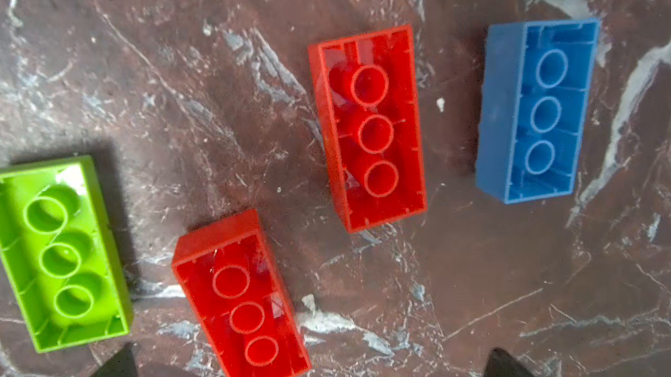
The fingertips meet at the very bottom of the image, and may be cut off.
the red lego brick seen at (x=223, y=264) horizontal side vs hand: left
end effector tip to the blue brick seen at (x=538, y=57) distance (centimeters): 13
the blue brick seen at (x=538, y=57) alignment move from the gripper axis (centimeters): right 8, then up 6
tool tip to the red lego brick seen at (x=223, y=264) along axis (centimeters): 4
